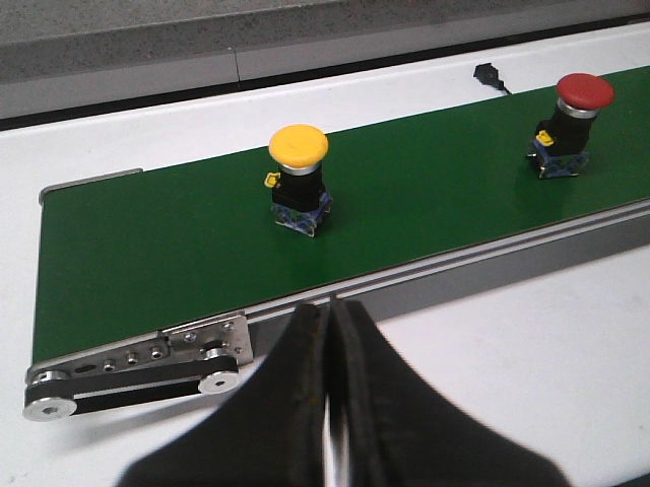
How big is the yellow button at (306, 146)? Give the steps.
True span ~ 3.6 cm
Edges: (269, 146), (327, 146)
Apparent span = 327 - 269 = 58 px
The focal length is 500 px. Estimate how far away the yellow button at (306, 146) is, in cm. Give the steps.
Distance from the camera = focal length * true span / apparent span = 500 * 3.6 / 58 = 31.0 cm
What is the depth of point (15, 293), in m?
0.412
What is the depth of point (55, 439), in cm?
33.6
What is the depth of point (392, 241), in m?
0.358
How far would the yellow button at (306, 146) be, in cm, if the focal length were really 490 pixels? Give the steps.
Distance from the camera = focal length * true span / apparent span = 490 * 3.6 / 58 = 30.4 cm
